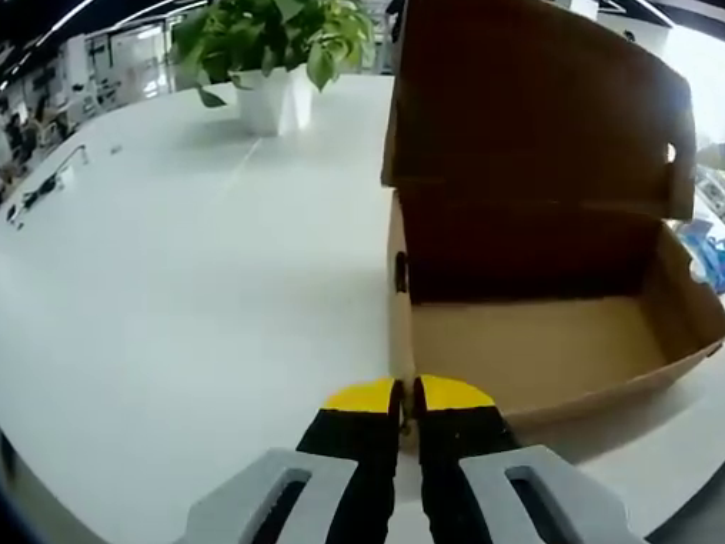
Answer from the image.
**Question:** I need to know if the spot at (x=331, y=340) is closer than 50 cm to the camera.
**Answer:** yes

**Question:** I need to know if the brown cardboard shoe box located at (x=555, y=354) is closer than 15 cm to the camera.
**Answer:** no

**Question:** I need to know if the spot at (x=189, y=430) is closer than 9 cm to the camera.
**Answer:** no

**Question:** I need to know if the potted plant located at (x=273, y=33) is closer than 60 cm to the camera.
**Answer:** yes

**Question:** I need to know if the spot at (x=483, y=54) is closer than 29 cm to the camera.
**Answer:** yes

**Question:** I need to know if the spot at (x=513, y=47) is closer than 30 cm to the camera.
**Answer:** yes

